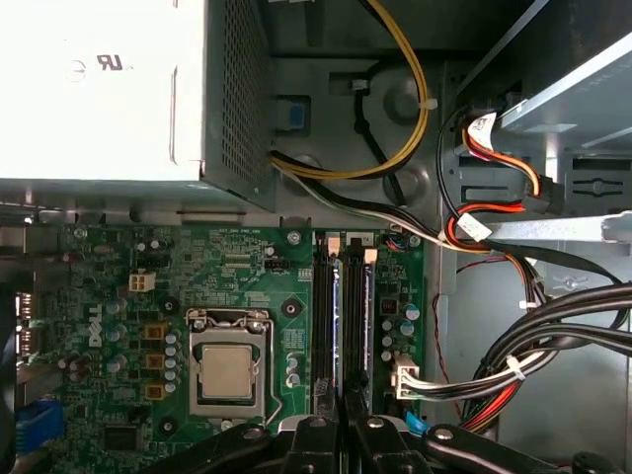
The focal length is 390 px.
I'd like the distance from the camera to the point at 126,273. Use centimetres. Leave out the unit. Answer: 24.0
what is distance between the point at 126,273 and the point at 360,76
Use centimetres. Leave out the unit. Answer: 19.0
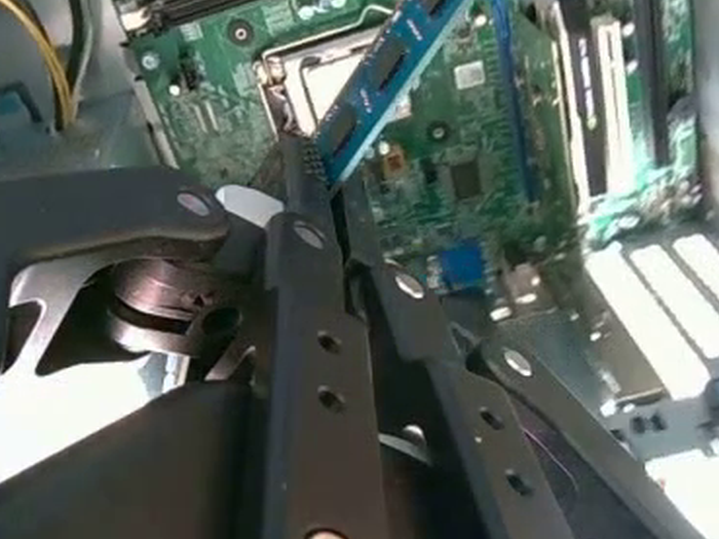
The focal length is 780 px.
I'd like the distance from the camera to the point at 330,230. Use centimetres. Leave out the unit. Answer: 13.1
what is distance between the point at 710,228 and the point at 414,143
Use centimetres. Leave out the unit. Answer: 15.9
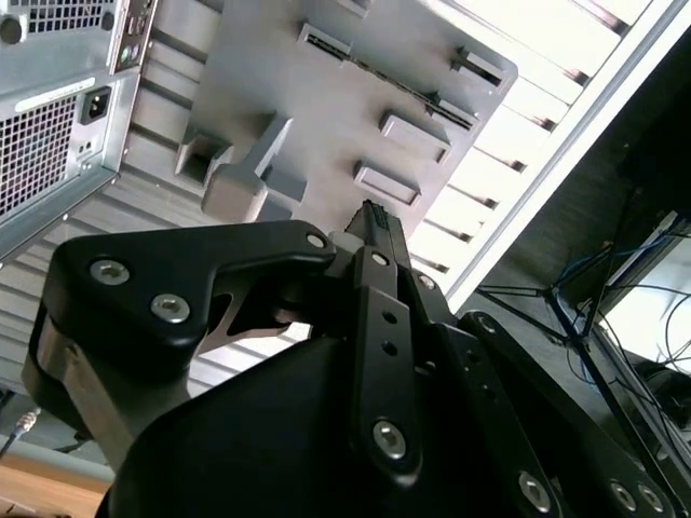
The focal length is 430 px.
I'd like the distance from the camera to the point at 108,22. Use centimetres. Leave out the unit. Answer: 25.4
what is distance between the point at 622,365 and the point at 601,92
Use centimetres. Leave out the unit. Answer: 110.7
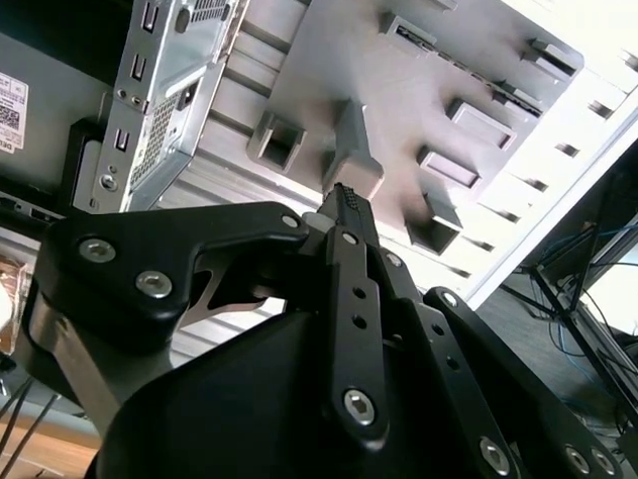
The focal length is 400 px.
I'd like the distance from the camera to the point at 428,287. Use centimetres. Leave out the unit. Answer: 45.4
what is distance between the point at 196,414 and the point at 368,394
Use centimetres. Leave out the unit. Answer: 2.9
